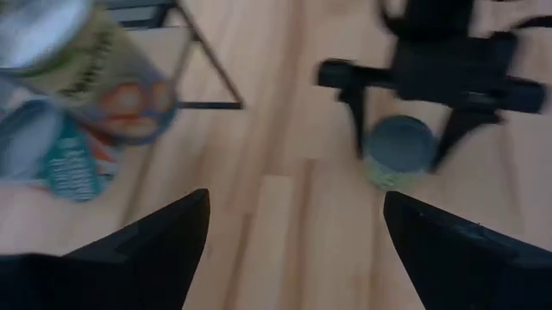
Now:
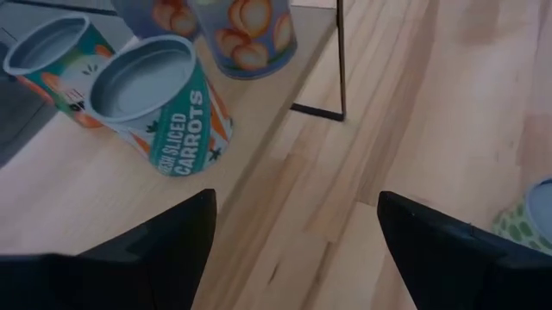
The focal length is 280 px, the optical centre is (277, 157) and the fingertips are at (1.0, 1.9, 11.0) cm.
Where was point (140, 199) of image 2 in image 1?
[52, 227]
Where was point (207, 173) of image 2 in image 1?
[107, 192]
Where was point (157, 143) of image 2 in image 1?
[53, 183]
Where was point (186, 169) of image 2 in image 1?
[87, 194]
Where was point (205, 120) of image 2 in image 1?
[88, 155]
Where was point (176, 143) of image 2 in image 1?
[66, 179]
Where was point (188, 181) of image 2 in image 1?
[93, 203]
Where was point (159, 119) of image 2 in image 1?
[40, 168]
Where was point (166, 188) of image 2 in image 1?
[75, 212]
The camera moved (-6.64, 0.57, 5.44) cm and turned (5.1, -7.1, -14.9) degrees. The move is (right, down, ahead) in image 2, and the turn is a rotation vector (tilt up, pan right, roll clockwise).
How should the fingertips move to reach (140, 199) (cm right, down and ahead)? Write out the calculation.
In image 1: (52, 227)
Lens distortion: small
Without the rotation = (52, 227) rotated by (-5.1, 7.1, 14.9) degrees = (89, 194)
Shift in x = 89 − 140 = -51 px
Pixels from centre = 89 − 277 = -188 px
Depth = (focal length × move right − pixels from centre × move ahead) ÷ shift = (280 × (-6.64) − (-188) × 5.44) ÷ (-51) = (-1859.2 − (-1022.72)) ÷ (-51) = -836.48 ÷ (-51) = 16.4 cm
Right of the camera = (x − centre x) × depth ÷ focal length = (140 − 277) × 16.4 ÷ 280 = -8.0 cm
Down from the camera = (y − centre y) × depth ÷ focal length = (199 − 157) × 16.4 ÷ 280 = 2.5 cm
Offset = (right, down, depth) − fingertips = (-8.0, 2.5, 16.4) − (1.0, 1.9, 11.0) = (-9.0, 0.6, 5.4) cm
Would closing now pinch that exact spot? no
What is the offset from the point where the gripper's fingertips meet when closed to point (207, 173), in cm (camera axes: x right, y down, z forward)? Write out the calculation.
In image 1: (107, 192)
Lens distortion: small
Without the rotation = (107, 192) rotated by (-5.1, 7.1, 14.9) degrees = (144, 176)
Shift in x = 144 − 207 = -63 px
Pixels from centre = 144 − 277 = -133 px
Depth = (focal length × move right − pixels from centre × move ahead) ÷ shift = (280 × (-6.64) − (-133) × 5.44) ÷ (-63) = (-1859.2 − (-723.52)) ÷ (-63) = -1135.68 ÷ (-63) = 18.0 cm
Right of the camera = (x − centre x) × depth ÷ focal length = (207 − 277) × 18.0 ÷ 280 = -4.5 cm
Down from the camera = (y − centre y) × depth ÷ focal length = (173 − 157) × 18.0 ÷ 280 = 1.0 cm
Offset = (right, down, depth) − fingertips = (-4.5, 1.0, 18.0) − (1.0, 1.9, 11.0) = (-5.5, -0.9, 7.0) cm
Would closing now pinch that exact spot? no
